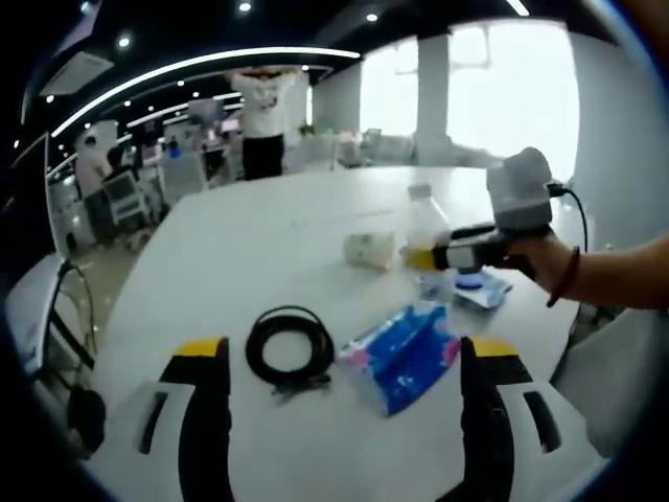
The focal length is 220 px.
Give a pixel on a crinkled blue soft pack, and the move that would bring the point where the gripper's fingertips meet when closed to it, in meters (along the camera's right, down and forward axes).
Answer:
(406,354), offset (0.070, 0.066, 0.089)

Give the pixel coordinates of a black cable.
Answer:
(290,348)

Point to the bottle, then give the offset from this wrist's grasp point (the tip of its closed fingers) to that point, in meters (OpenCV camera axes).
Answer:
(427,235), offset (0.104, -0.063, 0.133)

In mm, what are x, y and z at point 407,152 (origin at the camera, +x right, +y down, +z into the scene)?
(789, -1167, 2502)

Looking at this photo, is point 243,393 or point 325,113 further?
point 325,113

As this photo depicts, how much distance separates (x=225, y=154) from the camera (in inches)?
102.26

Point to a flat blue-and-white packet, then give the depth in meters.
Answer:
(483, 288), 0.326 meters

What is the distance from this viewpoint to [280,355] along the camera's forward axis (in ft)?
0.776

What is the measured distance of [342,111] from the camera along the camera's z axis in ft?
14.492

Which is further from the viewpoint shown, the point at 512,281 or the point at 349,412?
the point at 512,281

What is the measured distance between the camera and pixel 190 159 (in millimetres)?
1696

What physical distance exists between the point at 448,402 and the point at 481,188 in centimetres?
111.8

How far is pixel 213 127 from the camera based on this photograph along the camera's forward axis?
241.1 centimetres

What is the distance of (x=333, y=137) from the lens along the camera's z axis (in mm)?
2113

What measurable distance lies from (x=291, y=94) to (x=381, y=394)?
579.1cm

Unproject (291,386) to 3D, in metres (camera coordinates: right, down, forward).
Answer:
(-0.055, 0.147, 0.196)

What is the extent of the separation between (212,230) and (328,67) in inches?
216.68

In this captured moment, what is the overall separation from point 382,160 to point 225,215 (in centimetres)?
239.0

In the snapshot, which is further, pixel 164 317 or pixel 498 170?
pixel 164 317

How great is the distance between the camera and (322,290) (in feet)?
1.121

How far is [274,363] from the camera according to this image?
8.88 inches
